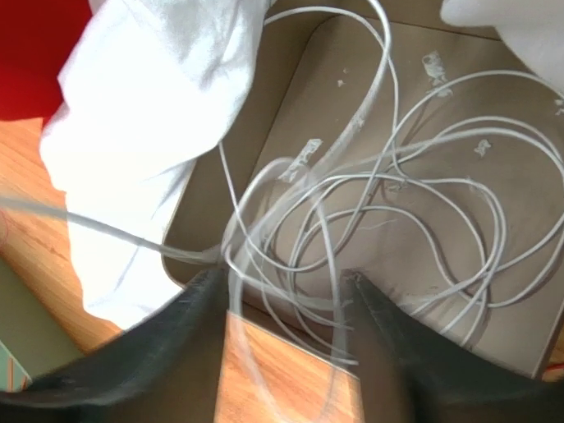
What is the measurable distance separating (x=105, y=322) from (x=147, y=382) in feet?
0.981

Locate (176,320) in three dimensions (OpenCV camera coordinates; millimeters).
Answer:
(-20, 21, 103)

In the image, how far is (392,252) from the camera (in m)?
0.278

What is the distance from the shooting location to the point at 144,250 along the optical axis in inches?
12.29

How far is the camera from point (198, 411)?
0.102 metres

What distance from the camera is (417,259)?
272 mm

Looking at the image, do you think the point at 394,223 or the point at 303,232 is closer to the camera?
the point at 394,223

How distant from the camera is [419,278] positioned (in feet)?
0.884

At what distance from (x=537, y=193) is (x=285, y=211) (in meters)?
0.134

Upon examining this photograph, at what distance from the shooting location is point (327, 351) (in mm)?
281

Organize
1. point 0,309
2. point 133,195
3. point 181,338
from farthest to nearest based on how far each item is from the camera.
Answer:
point 0,309 > point 133,195 > point 181,338

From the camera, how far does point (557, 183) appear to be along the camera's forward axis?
0.251 meters

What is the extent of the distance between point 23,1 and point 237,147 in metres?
0.132

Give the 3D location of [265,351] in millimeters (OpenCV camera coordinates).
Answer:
(-9, 80, 300)

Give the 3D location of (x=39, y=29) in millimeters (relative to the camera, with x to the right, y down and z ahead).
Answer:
(-130, -98, 287)

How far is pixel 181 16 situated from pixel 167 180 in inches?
3.54

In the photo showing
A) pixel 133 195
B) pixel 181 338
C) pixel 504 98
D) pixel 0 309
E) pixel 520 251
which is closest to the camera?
pixel 181 338

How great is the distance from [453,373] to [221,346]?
0.071m

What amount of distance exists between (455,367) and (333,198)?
0.735 ft

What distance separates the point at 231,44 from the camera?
268 millimetres

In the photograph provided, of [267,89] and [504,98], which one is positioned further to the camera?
[267,89]

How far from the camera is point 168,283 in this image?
1.006 ft

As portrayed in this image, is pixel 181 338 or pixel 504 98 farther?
pixel 504 98
